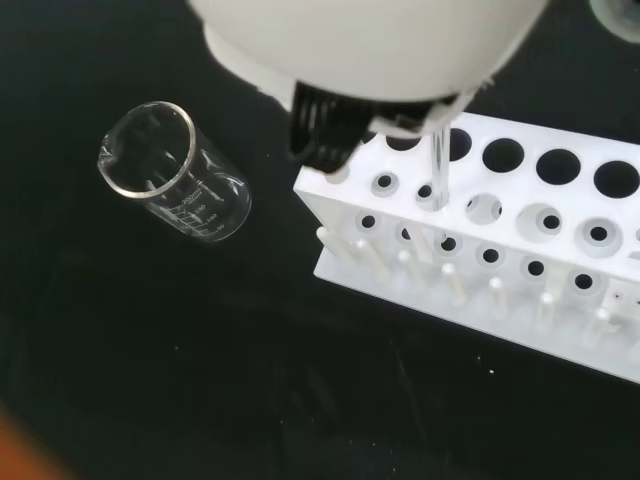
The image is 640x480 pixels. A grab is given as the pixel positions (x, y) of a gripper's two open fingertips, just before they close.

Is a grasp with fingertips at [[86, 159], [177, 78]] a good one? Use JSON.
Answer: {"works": false, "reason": "misses"}

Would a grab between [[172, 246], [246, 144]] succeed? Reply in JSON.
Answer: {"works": false, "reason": "slips"}

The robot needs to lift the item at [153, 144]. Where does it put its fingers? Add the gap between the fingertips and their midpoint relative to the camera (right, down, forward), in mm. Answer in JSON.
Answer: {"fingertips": [[124, 215], [211, 117]], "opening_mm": 90, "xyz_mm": [-107, -52, 422]}

